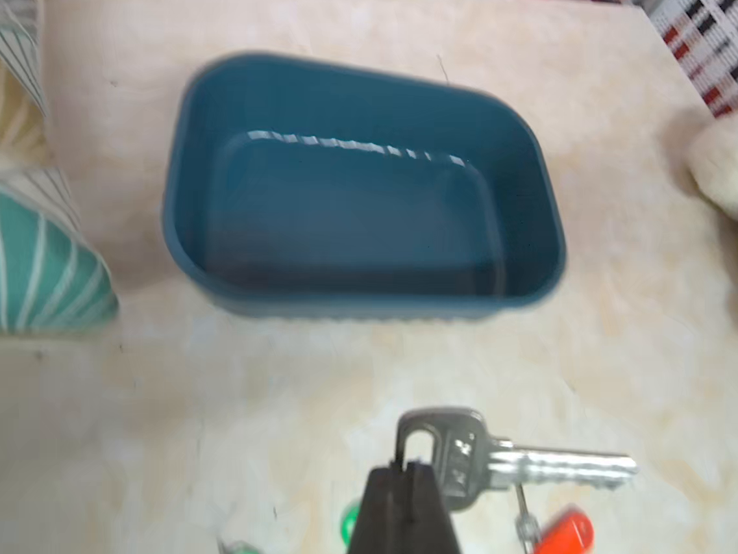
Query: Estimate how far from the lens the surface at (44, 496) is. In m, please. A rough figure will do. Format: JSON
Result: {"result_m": 0.23}
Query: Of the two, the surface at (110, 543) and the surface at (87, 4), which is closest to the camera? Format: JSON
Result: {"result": "surface at (110, 543)"}
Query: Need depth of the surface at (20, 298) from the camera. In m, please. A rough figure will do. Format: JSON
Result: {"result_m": 0.19}
